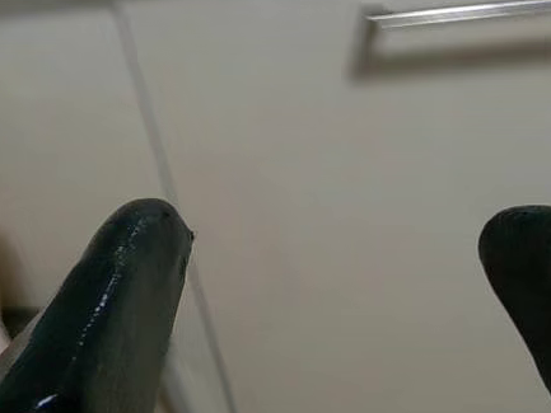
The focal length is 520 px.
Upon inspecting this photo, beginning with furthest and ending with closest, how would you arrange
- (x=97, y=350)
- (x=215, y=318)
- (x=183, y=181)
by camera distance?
(x=215, y=318), (x=183, y=181), (x=97, y=350)

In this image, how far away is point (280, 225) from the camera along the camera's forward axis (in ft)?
1.669

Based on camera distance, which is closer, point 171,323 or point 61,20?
point 171,323

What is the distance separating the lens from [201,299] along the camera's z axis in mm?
570

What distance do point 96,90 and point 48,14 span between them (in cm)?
6.8

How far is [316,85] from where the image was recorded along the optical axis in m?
0.424

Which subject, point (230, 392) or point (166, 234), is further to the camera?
point (230, 392)

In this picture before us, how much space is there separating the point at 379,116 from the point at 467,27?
0.098 m

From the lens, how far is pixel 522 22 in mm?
378

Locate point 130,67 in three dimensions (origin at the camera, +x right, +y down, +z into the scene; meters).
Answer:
(-0.122, -0.116, 0.433)

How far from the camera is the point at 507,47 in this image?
39.1 centimetres

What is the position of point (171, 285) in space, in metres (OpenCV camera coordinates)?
(-0.019, 0.014, 0.093)

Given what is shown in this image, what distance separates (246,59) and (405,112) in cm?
14.0

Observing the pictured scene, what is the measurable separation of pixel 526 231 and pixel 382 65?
0.345m

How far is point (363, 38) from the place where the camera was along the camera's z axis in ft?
1.305

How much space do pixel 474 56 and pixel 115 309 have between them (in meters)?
0.398

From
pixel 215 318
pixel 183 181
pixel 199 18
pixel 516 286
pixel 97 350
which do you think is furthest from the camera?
pixel 215 318

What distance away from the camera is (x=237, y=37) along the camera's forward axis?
409 mm

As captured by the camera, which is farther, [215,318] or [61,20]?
[215,318]

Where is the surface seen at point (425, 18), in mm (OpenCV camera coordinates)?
(109, -137, 367)

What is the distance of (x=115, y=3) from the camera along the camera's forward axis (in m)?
0.404

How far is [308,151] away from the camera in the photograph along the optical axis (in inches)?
18.13
